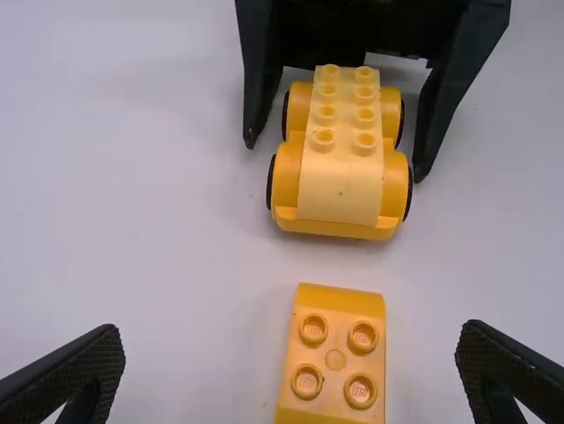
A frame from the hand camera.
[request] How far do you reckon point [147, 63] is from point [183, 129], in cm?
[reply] 8.0 centimetres
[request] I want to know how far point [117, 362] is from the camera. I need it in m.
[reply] 0.093 metres
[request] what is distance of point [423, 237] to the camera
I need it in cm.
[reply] 16.0 centimetres
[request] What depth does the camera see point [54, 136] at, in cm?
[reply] 20.6 centimetres
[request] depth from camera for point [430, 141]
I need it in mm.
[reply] 160 millimetres
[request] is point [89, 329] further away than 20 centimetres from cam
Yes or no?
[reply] no
